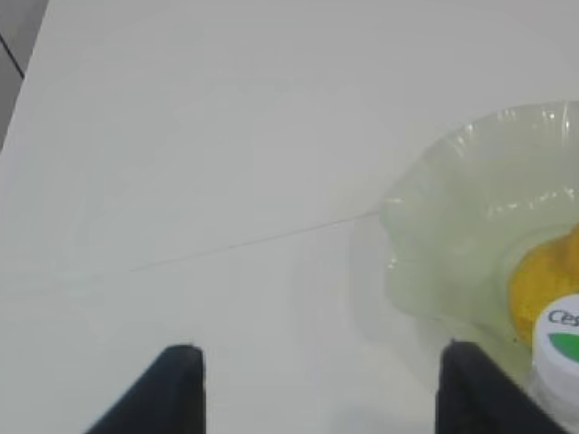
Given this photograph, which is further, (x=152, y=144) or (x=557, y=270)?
(x=152, y=144)

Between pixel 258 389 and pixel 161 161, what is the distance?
257 mm

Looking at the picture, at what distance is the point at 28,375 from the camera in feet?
1.675

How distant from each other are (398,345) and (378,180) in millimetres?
152

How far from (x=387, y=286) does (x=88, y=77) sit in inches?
18.53

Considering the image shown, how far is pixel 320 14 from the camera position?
0.763 m

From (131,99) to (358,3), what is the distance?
0.243 metres

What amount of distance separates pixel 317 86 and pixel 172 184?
0.158m

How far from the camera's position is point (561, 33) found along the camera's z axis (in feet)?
2.125

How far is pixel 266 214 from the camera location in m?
0.568

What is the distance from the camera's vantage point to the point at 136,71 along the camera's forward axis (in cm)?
76.5

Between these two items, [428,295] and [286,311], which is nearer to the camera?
[428,295]

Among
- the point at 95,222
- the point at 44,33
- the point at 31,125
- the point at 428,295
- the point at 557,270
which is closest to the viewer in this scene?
the point at 557,270

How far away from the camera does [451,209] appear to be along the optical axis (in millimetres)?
486

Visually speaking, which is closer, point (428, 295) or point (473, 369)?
point (473, 369)

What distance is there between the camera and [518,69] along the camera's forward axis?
2.054ft

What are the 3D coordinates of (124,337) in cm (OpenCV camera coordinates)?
(-10.9, 8.0, 51.4)

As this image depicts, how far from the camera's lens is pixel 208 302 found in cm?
51.9

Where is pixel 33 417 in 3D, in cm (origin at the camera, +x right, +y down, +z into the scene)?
(-15.8, 12.4, 48.5)

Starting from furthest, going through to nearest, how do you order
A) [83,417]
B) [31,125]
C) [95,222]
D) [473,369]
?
[31,125], [95,222], [83,417], [473,369]

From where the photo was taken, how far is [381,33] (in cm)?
71.2

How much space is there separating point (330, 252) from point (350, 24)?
302 mm

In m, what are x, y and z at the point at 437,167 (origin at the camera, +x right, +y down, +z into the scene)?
(0.095, -0.031, 0.488)
